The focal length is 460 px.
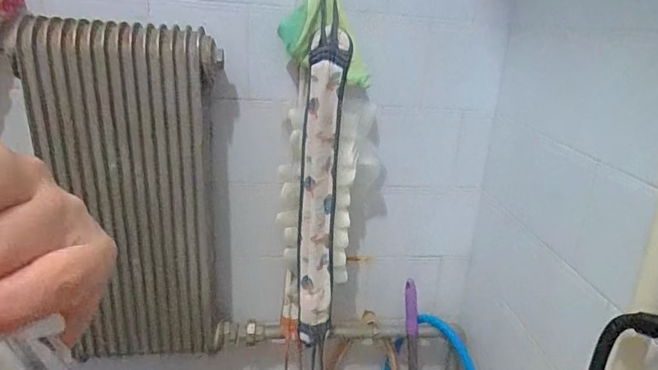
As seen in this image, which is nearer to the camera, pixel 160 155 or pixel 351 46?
pixel 351 46

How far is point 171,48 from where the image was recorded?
646 mm

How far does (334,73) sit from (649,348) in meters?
0.520

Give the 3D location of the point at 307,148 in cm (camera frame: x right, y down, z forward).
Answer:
(-3.4, -5.8, 73.5)

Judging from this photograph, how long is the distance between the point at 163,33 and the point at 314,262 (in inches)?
16.58

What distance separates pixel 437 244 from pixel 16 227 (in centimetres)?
83.7

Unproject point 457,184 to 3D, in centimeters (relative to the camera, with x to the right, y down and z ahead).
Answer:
(24.8, 0.0, 87.1)

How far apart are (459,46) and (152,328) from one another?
73.7 cm

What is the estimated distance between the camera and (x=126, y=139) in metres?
0.749

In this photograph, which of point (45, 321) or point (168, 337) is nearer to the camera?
point (45, 321)

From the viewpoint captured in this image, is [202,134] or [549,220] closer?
[202,134]

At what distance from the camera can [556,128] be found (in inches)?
33.03

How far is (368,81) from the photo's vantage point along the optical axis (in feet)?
2.284

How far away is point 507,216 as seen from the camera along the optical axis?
87.1cm

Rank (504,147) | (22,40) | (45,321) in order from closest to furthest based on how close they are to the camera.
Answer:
(45,321)
(22,40)
(504,147)

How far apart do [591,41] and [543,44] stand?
84 millimetres

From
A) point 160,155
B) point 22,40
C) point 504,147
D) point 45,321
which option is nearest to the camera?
point 45,321

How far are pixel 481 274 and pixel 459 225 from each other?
10.8 cm

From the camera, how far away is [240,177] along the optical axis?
2.662 ft

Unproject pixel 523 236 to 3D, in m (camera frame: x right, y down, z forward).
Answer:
(0.375, 0.099, 0.864)

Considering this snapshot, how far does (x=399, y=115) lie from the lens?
2.492 feet

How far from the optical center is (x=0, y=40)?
2.120 feet

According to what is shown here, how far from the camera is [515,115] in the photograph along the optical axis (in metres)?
0.837
